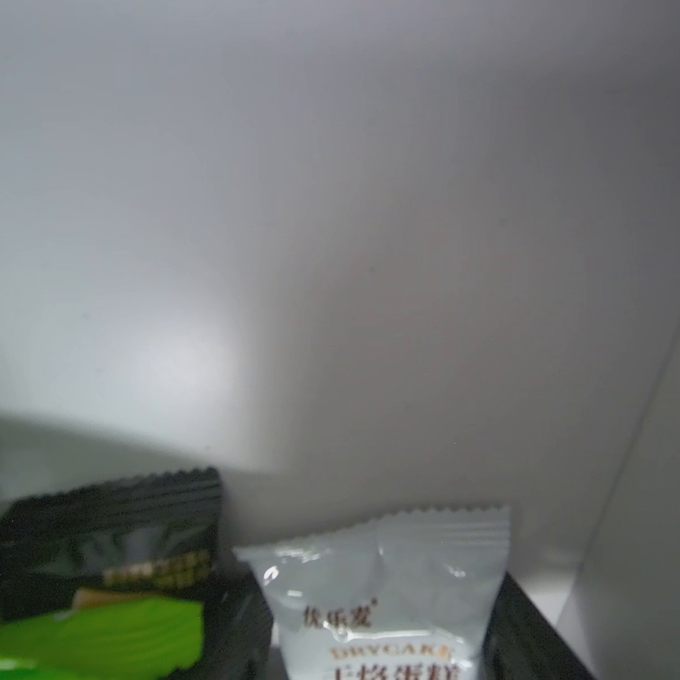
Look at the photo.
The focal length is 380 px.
distance camera to the white packet near x=379, y=593 - 8.3 centimeters.
the black packet near x=126, y=534 left or right of hand - Left.
up/down move to align with the black packet near x=126, y=534 (tool frame) - Up 2.6 centimeters.
